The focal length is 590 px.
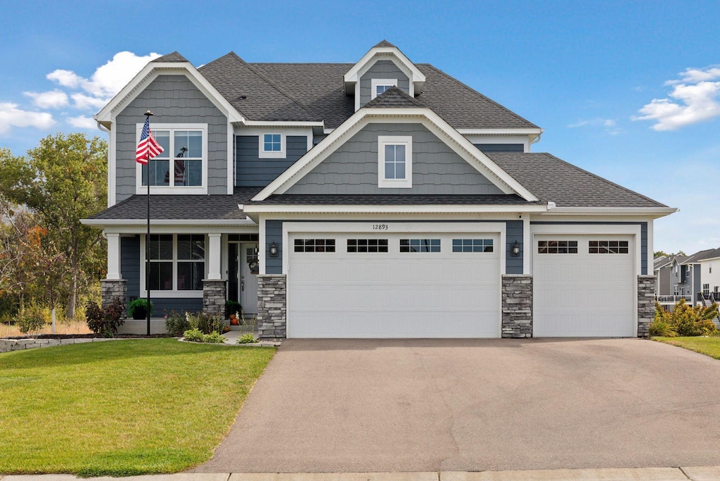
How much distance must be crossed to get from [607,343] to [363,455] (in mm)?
9047

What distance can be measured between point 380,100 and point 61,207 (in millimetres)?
20035

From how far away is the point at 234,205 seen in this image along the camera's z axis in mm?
16781

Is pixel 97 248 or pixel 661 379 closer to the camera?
pixel 661 379

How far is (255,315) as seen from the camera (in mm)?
17484

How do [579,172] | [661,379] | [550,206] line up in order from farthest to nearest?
[579,172]
[550,206]
[661,379]

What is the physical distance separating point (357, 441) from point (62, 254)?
82.6 feet

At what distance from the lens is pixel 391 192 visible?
14375 millimetres

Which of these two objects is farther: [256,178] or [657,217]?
[256,178]

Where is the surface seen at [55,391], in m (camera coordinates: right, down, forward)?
(-4.56, 2.25, 8.89)

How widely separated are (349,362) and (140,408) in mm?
4215

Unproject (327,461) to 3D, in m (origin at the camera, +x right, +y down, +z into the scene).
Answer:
(-0.34, 2.33, 6.28)

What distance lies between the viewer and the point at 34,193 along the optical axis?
2758 cm

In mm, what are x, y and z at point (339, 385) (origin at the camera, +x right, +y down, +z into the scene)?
(-319, 2305, 9469)

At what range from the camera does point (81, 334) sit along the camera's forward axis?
1641cm

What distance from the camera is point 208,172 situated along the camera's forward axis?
1758 cm

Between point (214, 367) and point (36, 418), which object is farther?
point (214, 367)

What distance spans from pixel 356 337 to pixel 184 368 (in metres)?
4.71

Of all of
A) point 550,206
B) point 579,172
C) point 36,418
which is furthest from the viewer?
point 579,172

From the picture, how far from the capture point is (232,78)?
20656 millimetres

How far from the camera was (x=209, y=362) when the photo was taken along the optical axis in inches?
426

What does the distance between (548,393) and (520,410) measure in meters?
1.11

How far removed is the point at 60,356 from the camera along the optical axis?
11.9 metres
